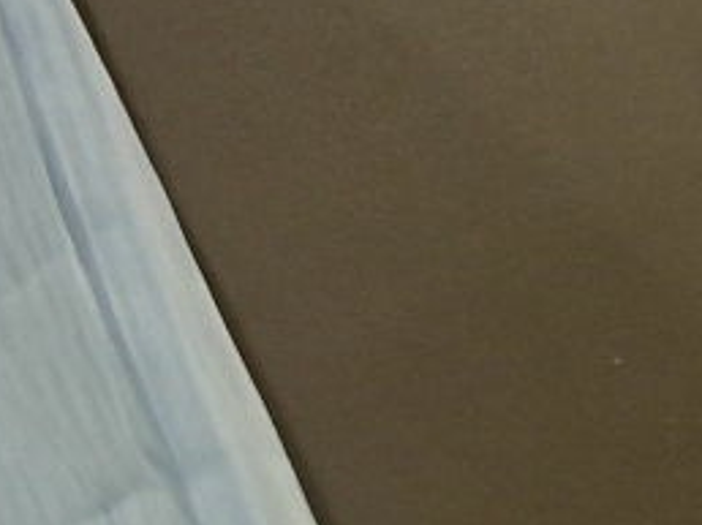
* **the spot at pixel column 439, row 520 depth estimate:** 0.243 metres.
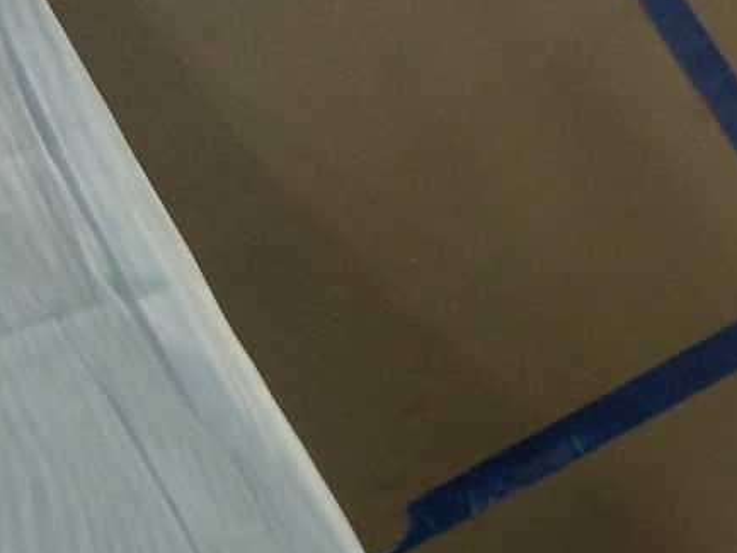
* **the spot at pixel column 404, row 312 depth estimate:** 0.202 metres.
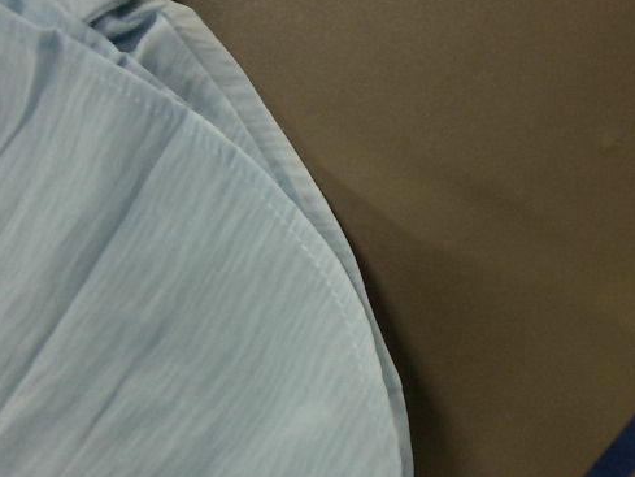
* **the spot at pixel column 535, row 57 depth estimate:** 0.182 metres.
